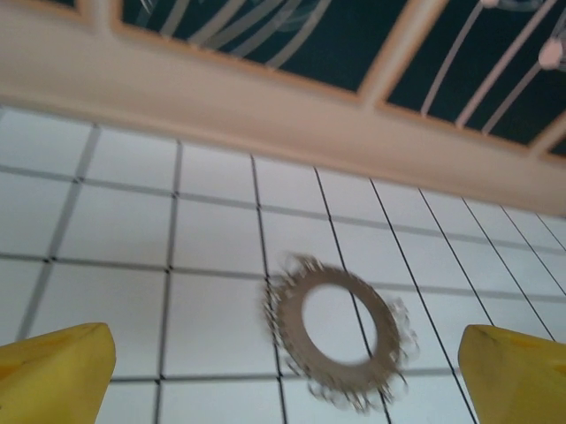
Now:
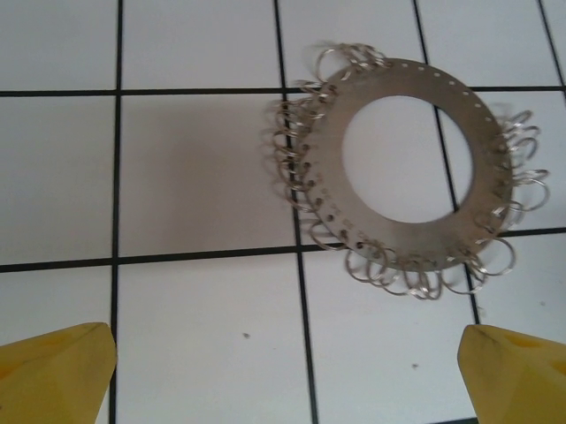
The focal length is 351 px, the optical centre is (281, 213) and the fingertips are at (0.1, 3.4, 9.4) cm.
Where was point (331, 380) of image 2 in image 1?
out of view
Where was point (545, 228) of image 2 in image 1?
[420, 368]
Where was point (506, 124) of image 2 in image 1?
[390, 306]
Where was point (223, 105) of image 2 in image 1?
[231, 282]
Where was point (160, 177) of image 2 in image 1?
[193, 322]
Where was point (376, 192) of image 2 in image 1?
[323, 342]
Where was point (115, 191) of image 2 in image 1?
[163, 326]
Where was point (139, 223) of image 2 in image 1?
[178, 351]
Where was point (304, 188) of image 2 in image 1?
[281, 336]
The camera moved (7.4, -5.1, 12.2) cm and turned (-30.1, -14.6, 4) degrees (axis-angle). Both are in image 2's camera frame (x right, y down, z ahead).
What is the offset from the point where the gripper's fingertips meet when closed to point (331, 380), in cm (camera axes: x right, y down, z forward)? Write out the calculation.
In image 1: out of view, so can't triangulate
Depth ~ 18.5 cm
Right of the camera = (x - centre x) * depth / focal length = (331 - 281) * 18.5 / 351 = 2.6 cm
Down from the camera = (y - centre y) * depth / focal length = (380 - 213) * 18.5 / 351 = 8.8 cm
Offset = (right, down, depth) - fingertips = (2.6, 8.8, 18.5) - (0.1, 3.4, 9.4) = (2.5, 5.4, 9.1) cm
Between the fingers? no
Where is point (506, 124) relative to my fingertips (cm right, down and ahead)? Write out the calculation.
In image 1: (390, 306)
Lens distortion: small, but there's too little parallax to triangulate reliably
Depth ~ 23.3 cm
Right of the camera ~ 15.1 cm
Down from the camera ~ -6.0 cm
Offset = (right, down, depth) - fingertips = (15.1, -6.0, 23.3) - (0.1, 3.4, 9.4) = (15.0, -9.4, 13.9) cm
Between the fingers? no
